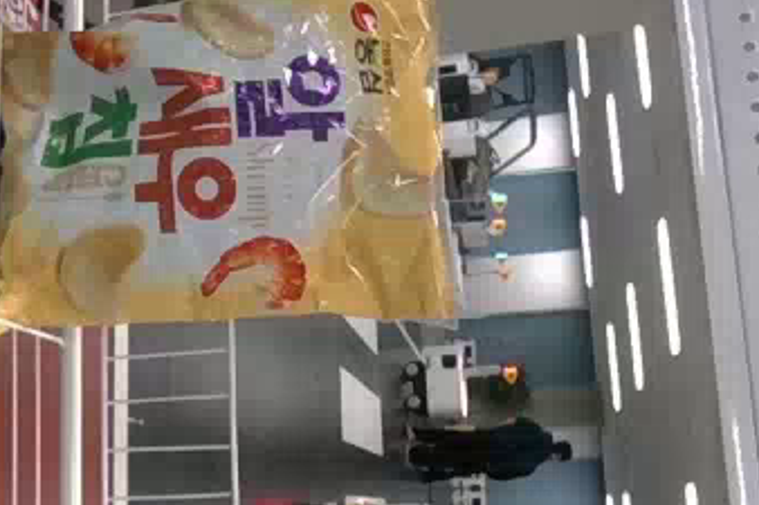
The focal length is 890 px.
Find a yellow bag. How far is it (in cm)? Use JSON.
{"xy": [232, 151], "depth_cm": 41.7}
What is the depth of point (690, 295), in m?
5.893
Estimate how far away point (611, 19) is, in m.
2.258
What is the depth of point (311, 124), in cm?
42.1
